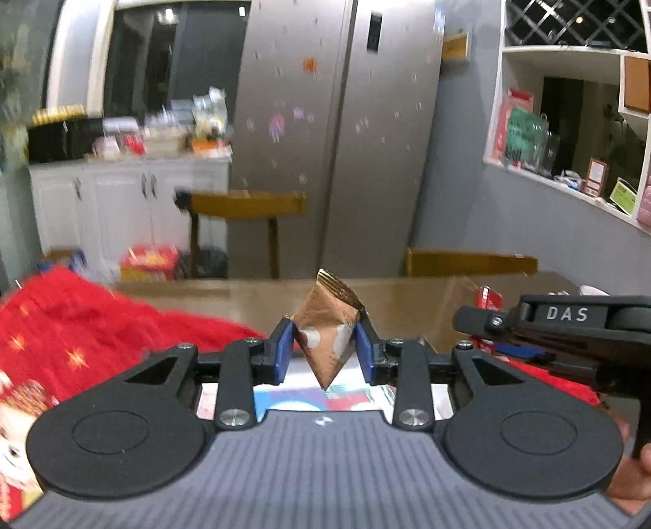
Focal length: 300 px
**Please identify which of the colourful box lid @ (349, 397) and pixel (140, 60) is nearest the camera. Use a full sentence.**
Between the colourful box lid @ (349, 397) and pixel (140, 60), the lens is nearest to the colourful box lid @ (349, 397).

**Tell me the distance from the viewpoint to the brown foil snack packet @ (328, 325). Use a full sentence.**
The camera depth at the brown foil snack packet @ (328, 325) is 0.5 ft.

**Estimate the distance between the camera and the steel fridge @ (337, 122). Use a full sentence.**
Judging by eye, the steel fridge @ (337, 122) is 4.1 ft from the camera.

**From where the camera sits, does pixel (390, 235) lie nearer than pixel (293, 396)? Answer yes or no.**
No

